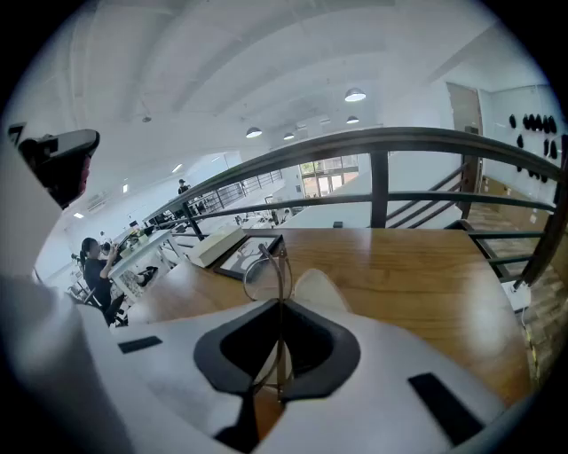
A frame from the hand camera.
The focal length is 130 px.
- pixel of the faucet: not in view
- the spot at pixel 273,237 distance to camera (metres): 0.450
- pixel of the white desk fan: not found
